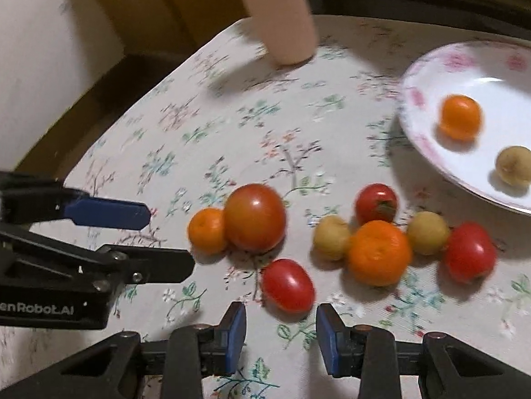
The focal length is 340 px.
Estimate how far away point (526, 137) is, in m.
0.193
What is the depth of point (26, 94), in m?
0.750
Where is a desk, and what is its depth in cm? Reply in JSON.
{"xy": [504, 317], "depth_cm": 15.2}
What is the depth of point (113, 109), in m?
0.991
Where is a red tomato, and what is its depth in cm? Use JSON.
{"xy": [288, 285], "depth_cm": 18.5}
